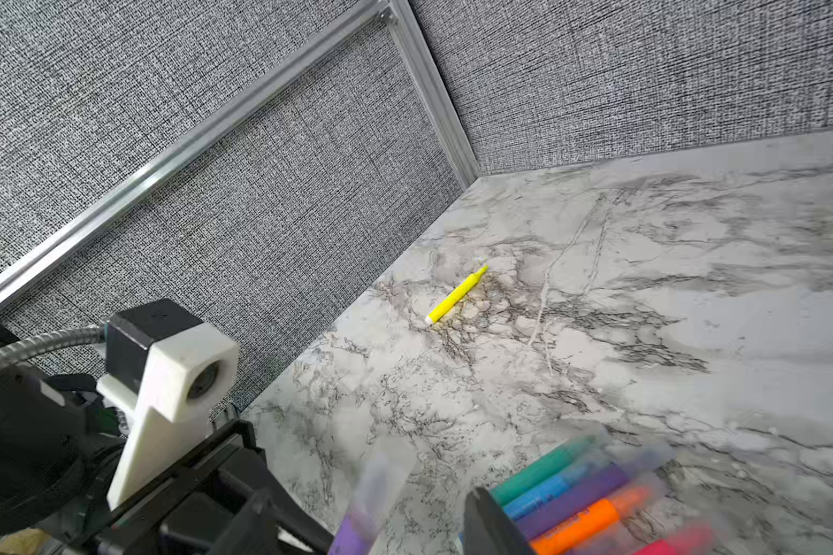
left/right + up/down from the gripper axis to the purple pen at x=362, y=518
0.5 centimetres to the left and 3.6 centimetres down.
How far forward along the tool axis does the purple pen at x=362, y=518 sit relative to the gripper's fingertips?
About 2.5 centimetres.
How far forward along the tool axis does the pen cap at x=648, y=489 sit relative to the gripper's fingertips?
About 10.5 centimetres.
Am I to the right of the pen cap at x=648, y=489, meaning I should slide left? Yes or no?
No.
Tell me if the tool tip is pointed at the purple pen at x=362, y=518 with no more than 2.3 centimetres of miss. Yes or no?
No.
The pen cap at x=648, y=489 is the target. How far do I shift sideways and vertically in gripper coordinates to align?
18.5 centimetres to the right and 12.1 centimetres down.
